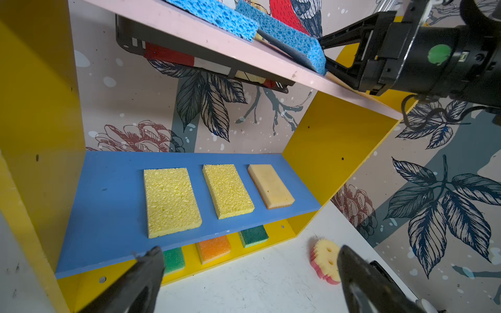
Which edge of the image, left or right, should be trimmed inward to remove the green sponge at (253,236) while keeping the pale sponge at (173,211)? Right
Would a right-to-left scan of this photo reach the green sponge at (253,236) before the pale sponge at (173,211)? Yes
From the wrist camera's view, which side of the blue sponge at (294,42) faces away from the gripper: right or left? Right
Reading the photo as a north-up map, which of the blue sponge at (294,42) or the pale sponge at (173,211) would you reach first when walking in from its southern edge? The pale sponge
Dragging both straight at the camera, does the pale sponge at (173,211) reach it before the green sponge at (253,236)? Yes
Suppose the pale sponge at (173,211) were placed in the green sponge at (253,236)'s spot. Would it appear larger in the camera image than it does now? No
